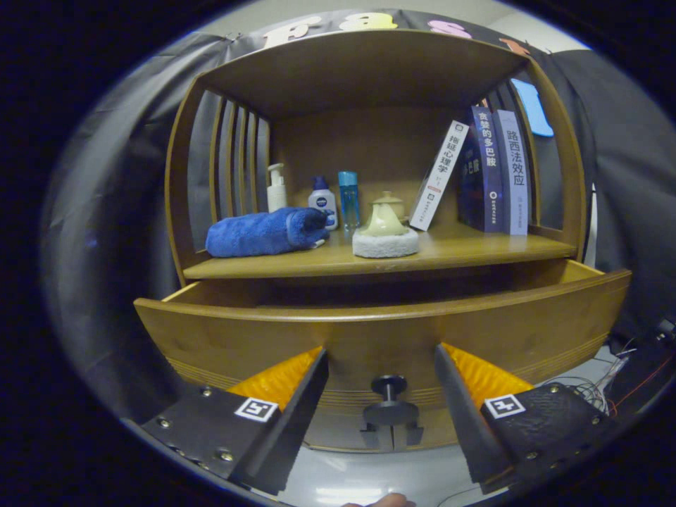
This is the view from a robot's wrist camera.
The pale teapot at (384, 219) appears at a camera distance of 25 cm.
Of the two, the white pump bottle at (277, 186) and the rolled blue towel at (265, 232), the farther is the white pump bottle.
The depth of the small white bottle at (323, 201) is 49 cm.
